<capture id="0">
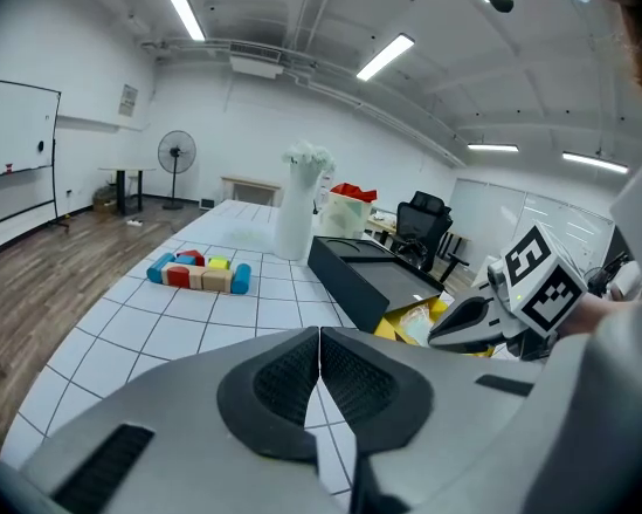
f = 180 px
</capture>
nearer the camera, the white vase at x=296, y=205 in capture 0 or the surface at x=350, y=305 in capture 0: The surface at x=350, y=305 in capture 0
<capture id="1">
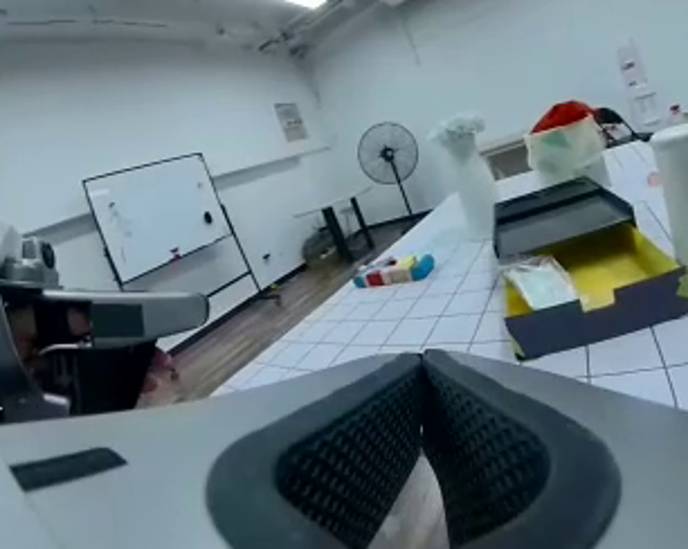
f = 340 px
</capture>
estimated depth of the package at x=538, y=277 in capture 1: 39 centimetres
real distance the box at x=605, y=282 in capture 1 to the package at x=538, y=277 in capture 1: 9 centimetres
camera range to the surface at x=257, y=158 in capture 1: 402 centimetres
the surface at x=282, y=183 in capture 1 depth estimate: 430 centimetres
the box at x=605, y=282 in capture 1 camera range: 36 centimetres
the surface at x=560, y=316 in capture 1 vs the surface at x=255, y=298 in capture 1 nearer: The surface at x=560, y=316 in capture 1
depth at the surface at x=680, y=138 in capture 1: 22 centimetres
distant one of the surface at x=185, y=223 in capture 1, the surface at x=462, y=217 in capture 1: The surface at x=185, y=223 in capture 1
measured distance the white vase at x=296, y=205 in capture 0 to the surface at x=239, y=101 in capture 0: 389 centimetres
